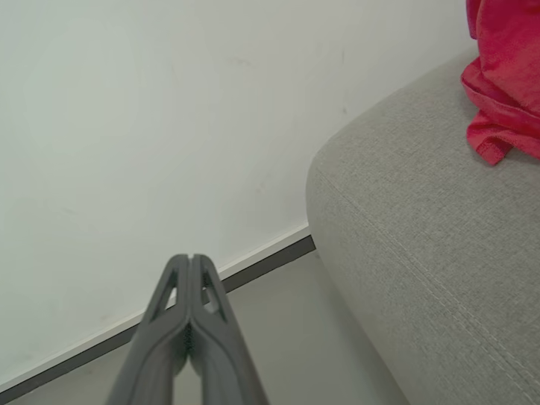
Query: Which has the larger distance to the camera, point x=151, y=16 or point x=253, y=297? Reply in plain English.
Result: point x=253, y=297
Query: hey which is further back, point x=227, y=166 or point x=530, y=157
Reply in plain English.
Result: Point x=227, y=166 is further away.
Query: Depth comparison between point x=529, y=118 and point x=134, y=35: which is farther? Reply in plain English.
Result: point x=134, y=35
